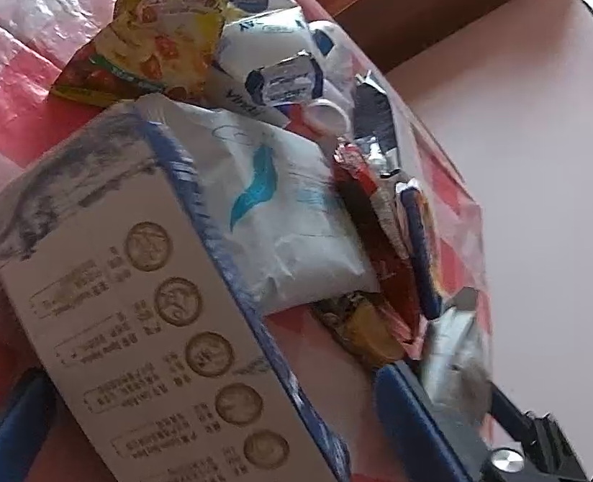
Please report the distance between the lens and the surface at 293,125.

About 24.8 centimeters

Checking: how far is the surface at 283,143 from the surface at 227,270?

About 11.3 centimeters

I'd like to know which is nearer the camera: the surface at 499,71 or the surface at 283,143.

The surface at 283,143

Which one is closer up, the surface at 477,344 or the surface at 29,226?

The surface at 29,226

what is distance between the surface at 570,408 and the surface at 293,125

About 73.0 centimeters

